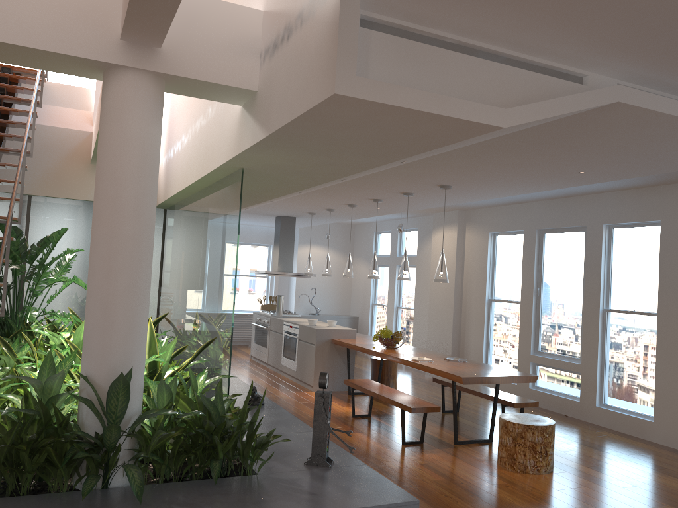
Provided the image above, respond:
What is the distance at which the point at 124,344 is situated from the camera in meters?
3.10

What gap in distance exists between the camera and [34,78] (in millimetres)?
6835

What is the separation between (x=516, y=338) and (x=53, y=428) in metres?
6.53

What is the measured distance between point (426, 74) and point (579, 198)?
522cm

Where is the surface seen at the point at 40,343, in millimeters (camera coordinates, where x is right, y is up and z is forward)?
(-2584, -777, 5087)

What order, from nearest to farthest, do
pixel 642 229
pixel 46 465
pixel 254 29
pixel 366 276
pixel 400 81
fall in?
pixel 400 81 < pixel 46 465 < pixel 254 29 < pixel 642 229 < pixel 366 276

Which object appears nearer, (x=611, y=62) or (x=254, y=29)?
(x=611, y=62)

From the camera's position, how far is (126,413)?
10.2ft

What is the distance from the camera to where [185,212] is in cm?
613

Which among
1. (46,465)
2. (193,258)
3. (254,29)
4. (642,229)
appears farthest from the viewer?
(642,229)

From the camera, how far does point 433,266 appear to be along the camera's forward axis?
982cm

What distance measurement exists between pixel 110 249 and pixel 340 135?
135 centimetres

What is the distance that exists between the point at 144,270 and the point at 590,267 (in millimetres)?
5593

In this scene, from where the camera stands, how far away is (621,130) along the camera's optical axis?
11.8ft

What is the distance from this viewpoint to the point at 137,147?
10.3ft

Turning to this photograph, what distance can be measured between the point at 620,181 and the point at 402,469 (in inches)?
149

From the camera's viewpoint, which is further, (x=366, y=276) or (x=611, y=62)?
(x=366, y=276)

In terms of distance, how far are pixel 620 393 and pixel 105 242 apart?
587 centimetres

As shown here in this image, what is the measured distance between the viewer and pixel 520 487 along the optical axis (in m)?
4.49

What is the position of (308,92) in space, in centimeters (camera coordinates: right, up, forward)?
(-14, 73, 265)

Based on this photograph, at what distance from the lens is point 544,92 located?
302cm

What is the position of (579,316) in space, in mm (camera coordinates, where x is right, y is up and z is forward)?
(2961, -770, 7223)

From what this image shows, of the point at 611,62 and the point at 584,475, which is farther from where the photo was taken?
the point at 584,475
